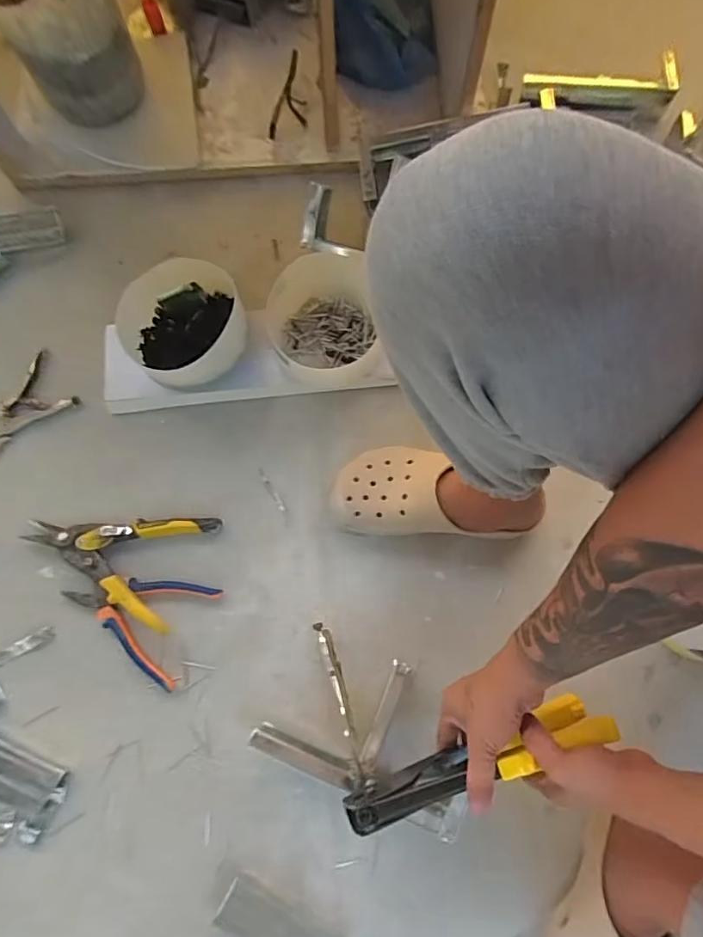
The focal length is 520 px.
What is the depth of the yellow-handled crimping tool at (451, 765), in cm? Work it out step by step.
Edge pixels: (349, 825), (608, 716)
Physical size across the line of sight ≈ 25.9 cm
Apparent size = √((608 − 349)² + (825 − 716)²) = 281 px
Distance = focal length × physical size ÷ apparent size = 520 × 25.9 ÷ 281 = 47.9 cm
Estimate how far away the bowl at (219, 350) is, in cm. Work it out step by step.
Edge pixels: (114, 323), (247, 323)
Physical size across the line of sight ≈ 17.4 cm
Apparent size = 247 − 114 = 133 px
Distance = focal length × physical size ÷ apparent size = 520 × 17.4 ÷ 133 = 68.0 cm
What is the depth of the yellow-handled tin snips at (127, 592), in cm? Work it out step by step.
Edge pixels: (28, 525), (222, 525)
Physical size across the line of sight ≈ 23.5 cm
Apparent size = 222 − 28 = 194 px
Distance = focal length × physical size ÷ apparent size = 520 × 23.5 ÷ 194 = 63.0 cm
